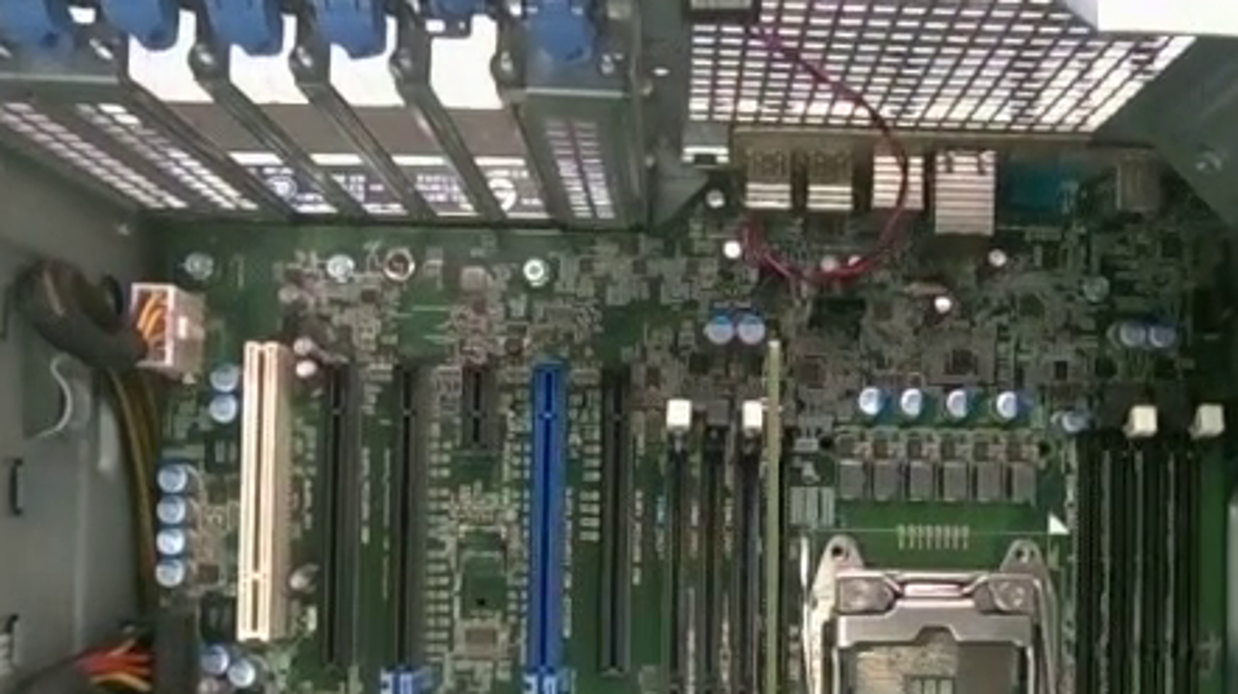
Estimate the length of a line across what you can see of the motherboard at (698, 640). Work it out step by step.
True size ~ 30.4 cm
Edge pixels: (202, 667), (1220, 613)
Size in the image = sqrt((1220 - 202)**2 + (667 - 613)**2) = 1019 px
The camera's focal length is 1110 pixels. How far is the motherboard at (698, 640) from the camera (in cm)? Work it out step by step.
Distance from the camera = focal length * true size / size in the image = 1110 * 30.4 / 1019 = 33.1 cm
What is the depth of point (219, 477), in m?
0.327
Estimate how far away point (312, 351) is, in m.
0.321
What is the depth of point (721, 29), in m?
0.240
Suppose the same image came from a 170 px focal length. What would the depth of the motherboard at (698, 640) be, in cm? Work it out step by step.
Distance from the camera = focal length * true size / size in the image = 170 * 30.4 / 1019 = 5.1 cm
